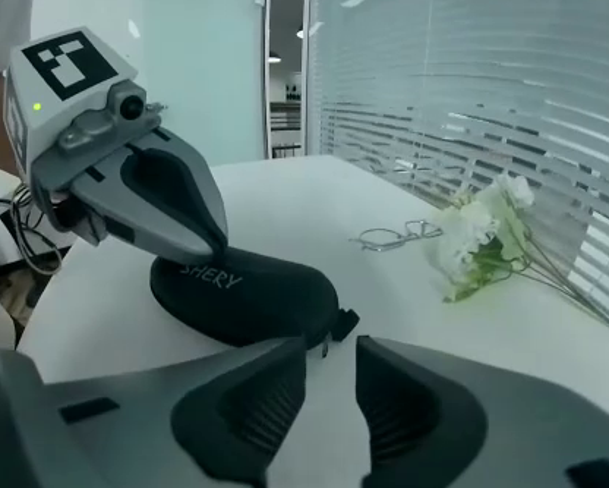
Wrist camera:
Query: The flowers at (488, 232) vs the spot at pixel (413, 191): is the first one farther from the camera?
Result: nope
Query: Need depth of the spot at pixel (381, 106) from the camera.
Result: 0.448m
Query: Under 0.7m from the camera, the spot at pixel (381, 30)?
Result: yep
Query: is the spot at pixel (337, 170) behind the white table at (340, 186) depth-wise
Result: yep
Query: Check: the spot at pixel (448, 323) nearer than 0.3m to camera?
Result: yep
